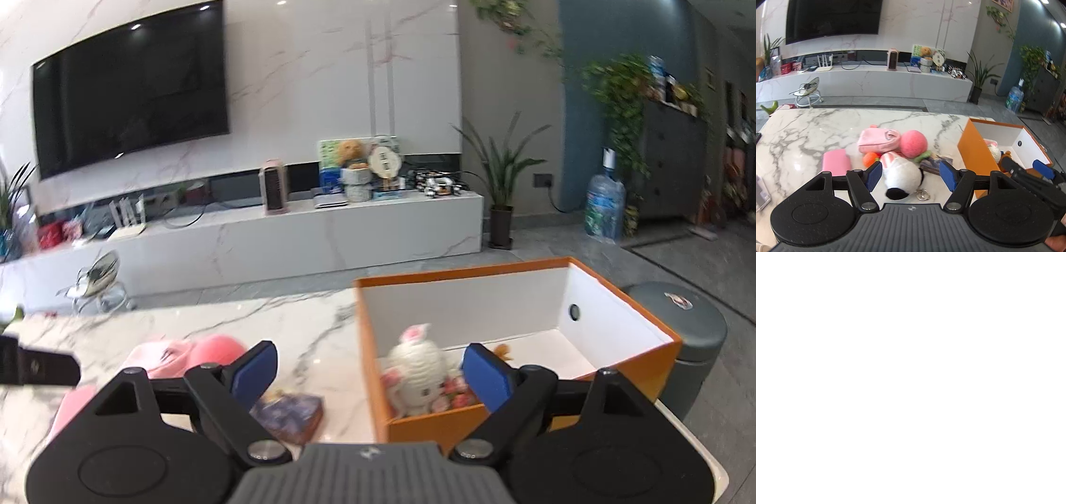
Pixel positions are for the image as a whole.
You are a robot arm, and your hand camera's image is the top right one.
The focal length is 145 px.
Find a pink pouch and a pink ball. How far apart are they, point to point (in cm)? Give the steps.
Pink pouch: at (877, 141), depth: about 38.7 cm
Pink ball: at (914, 143), depth: about 37.8 cm
Gap in the image plane: about 10.0 cm
Depth gap = 38.7 - 37.8 = 0.9 cm
Distance = sqrt(gap in the image plane^2 + depth gap^2) = sqrt(10.0^2 + 0.9^2) = 10.0 cm
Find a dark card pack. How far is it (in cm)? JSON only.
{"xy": [935, 162], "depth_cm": 39.1}
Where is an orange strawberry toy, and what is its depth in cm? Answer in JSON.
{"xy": [871, 159], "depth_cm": 35.3}
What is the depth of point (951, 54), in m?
1.651
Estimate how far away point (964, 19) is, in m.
1.345
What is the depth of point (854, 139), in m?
0.448
